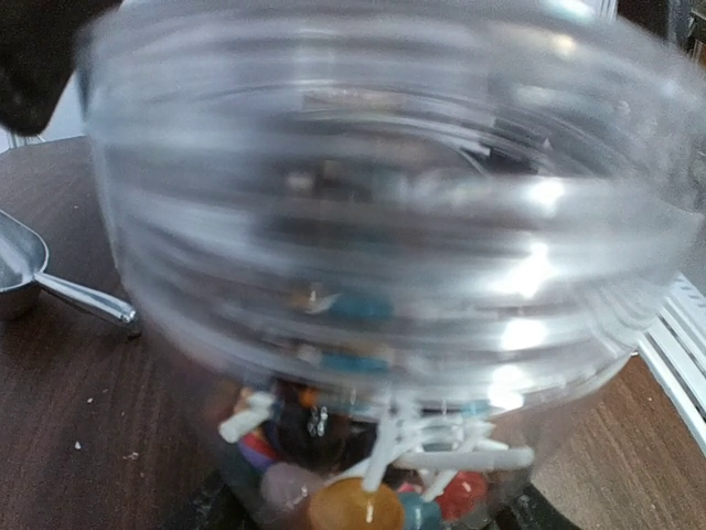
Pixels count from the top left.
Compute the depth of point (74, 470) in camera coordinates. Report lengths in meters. 0.09 meters
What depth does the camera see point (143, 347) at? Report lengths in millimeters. 146 millimeters
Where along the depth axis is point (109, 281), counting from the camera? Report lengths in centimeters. 18 centimeters
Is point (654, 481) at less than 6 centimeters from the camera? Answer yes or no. No
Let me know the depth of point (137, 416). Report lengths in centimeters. 12 centimeters
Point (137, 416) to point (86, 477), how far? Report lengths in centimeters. 3 centimeters
